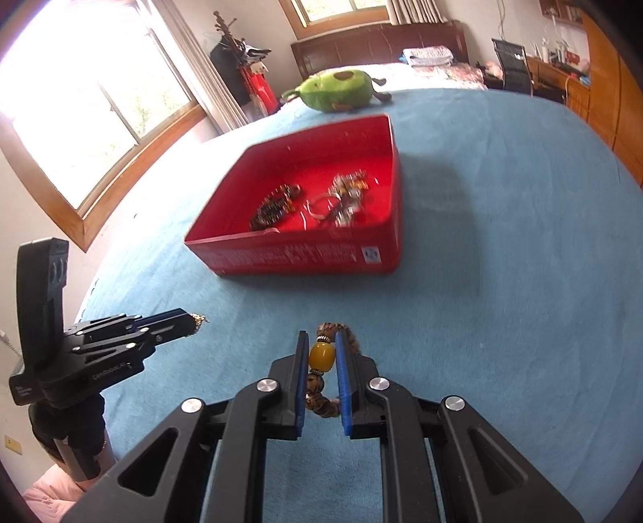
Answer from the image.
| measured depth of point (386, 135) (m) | 0.32 |
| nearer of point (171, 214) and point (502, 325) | point (502, 325) |
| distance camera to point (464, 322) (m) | 0.18 |
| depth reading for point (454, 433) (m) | 0.05 |
